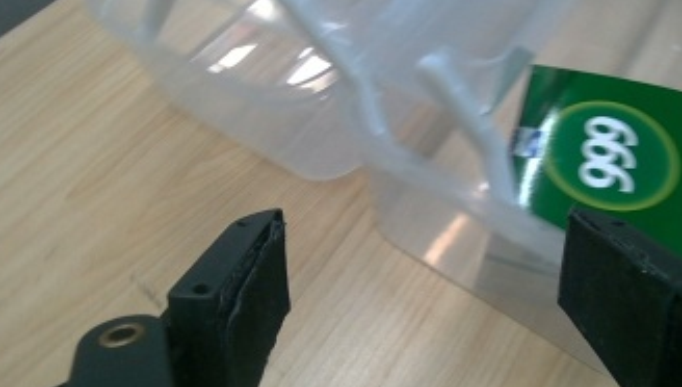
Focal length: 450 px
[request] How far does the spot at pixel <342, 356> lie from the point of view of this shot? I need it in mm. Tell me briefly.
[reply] Close to 231 millimetres.
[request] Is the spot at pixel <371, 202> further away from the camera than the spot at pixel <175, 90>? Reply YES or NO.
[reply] NO
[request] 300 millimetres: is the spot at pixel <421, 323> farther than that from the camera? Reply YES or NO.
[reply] NO
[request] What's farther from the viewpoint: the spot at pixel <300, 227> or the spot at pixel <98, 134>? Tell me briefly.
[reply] That's the spot at pixel <98, 134>.
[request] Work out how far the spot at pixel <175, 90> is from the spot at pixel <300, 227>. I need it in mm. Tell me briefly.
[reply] ~134 millimetres
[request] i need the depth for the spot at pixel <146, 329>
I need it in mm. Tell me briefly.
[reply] It's about 69 millimetres away.
